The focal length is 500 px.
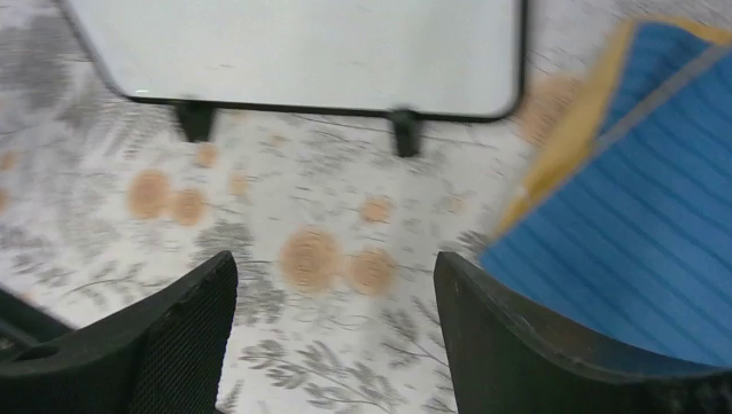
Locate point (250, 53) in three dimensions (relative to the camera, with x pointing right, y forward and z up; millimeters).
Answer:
(-69, 292, 92)

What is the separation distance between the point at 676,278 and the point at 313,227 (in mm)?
197

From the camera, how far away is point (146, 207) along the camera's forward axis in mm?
367

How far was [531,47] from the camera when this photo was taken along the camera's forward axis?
0.299 metres

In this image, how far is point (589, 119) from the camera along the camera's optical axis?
0.857 feet

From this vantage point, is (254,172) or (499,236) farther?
(254,172)

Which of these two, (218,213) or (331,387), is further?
(218,213)

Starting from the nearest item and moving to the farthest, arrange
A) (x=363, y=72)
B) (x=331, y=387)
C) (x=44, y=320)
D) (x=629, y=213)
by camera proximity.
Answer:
1. (x=629, y=213)
2. (x=363, y=72)
3. (x=331, y=387)
4. (x=44, y=320)

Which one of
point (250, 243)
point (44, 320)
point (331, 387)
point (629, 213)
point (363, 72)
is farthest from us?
point (44, 320)

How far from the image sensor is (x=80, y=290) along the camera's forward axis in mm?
371

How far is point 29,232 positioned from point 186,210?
16.2 cm

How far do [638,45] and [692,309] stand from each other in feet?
0.435

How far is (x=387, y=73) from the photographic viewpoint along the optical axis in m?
0.269

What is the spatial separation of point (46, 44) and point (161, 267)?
0.266 m

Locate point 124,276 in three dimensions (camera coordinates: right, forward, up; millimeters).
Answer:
(-181, 361, -52)

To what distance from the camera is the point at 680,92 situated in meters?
0.242

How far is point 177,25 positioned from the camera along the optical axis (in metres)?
0.296

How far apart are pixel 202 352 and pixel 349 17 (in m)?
0.194

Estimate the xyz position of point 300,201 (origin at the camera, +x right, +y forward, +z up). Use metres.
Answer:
(-0.044, 0.327, 0.004)

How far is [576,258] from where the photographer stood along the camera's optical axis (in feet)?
0.811

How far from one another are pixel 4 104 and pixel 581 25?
0.493 metres

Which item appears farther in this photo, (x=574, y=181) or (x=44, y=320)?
(x=44, y=320)

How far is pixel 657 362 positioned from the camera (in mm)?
73
